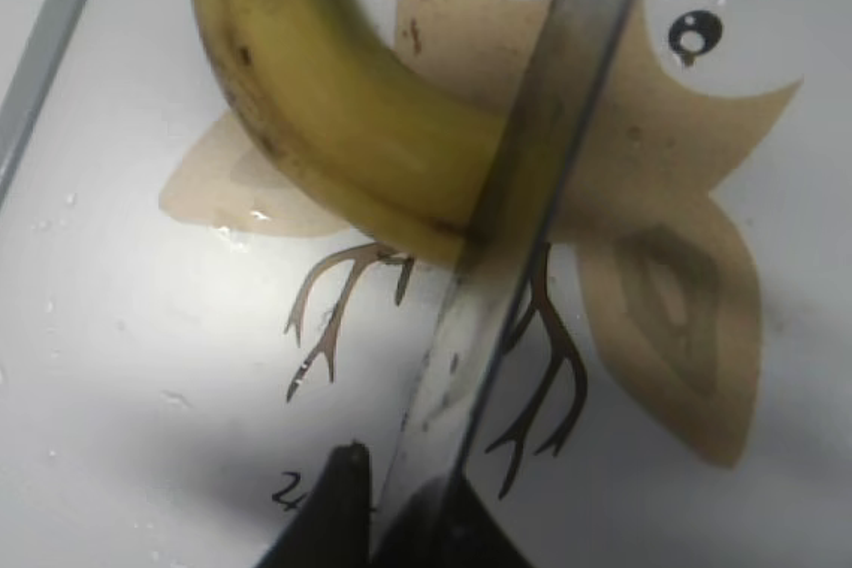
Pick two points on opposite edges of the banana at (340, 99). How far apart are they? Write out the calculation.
Physical size ~ 3.2 cm
Endpoints: (280, 169), (385, 48)
Apparent size = sqrt((385 - 280)**2 + (169 - 48)**2) = 160 px
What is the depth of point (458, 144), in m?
0.13
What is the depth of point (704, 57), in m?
0.16
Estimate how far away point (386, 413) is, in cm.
16.7
